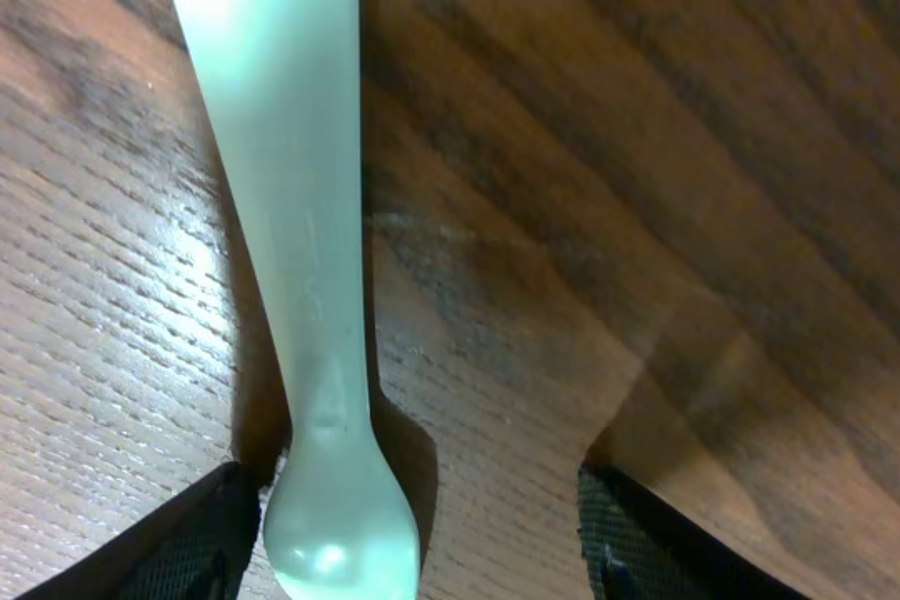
Input: Vertical offset of the spoon located at (272, 47) w.r.t. gripper axis, gripper frame. Answer in a sentence.
Output: The tool-frame vertical offset from the gripper line to the spoon located at (272, 47) comes out to 0.071 meters up.
Input: Is the spoon located at (272, 47) on the left or right of the gripper as seen in the photo? Answer in a sentence.
Output: For alignment with the spoon located at (272, 47), the direction of travel is left.
Input: Where along the depth axis is the spoon located at (272, 47), counting from the camera? Answer in a sentence.
Output: As far as I can tell, the spoon located at (272, 47) is 0.060 meters from the camera.
